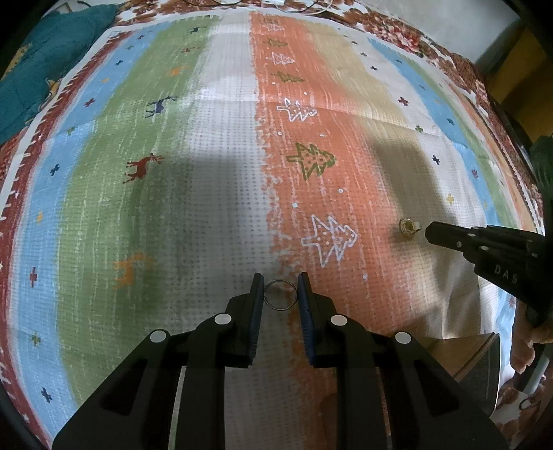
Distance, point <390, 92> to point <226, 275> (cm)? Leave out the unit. 35.8
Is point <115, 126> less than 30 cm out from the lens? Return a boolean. True
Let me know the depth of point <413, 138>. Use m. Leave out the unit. 0.226
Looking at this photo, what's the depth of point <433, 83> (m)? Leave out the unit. 0.368
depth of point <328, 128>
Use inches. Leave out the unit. 7.7
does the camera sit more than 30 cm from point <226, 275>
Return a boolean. False
